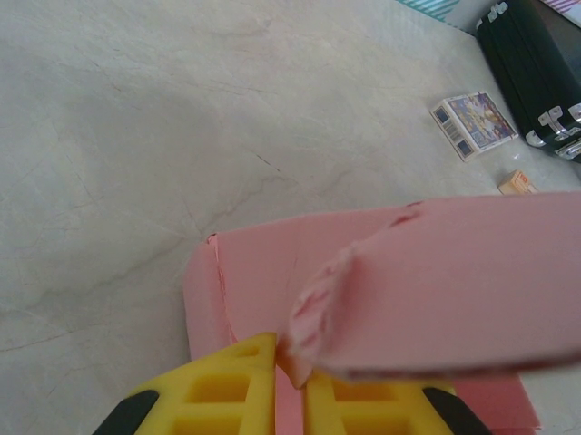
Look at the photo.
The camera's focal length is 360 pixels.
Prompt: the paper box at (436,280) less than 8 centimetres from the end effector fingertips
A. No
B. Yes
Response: B. Yes

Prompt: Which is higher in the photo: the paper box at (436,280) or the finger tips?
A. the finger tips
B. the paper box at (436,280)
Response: B. the paper box at (436,280)

